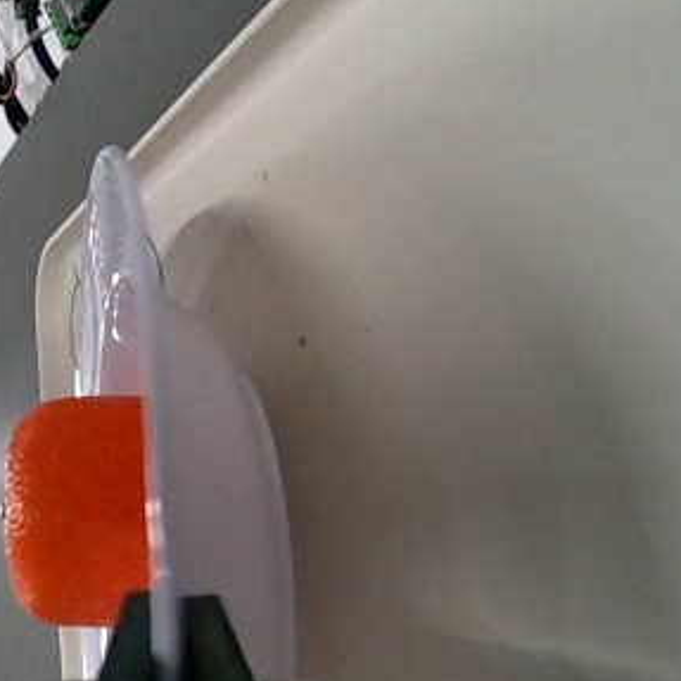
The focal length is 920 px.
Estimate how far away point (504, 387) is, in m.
0.175
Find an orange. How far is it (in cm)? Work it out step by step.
Location: (74, 487)
Endpoints: (77, 399), (77, 625)
Span in pixels = 625 - 399 = 226 px
Actual span ≈ 5.1 cm
Distance from the camera = focal length · actual span / span in pixels = 920 · 5.1 / 226 = 20.8 cm
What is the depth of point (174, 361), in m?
0.167
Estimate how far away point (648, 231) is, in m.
0.146
